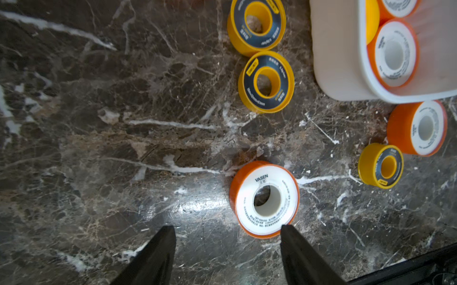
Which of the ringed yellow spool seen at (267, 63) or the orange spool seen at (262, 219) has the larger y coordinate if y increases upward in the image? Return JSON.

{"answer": "the ringed yellow spool"}

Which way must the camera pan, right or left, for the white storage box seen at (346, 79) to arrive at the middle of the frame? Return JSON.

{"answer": "right"}

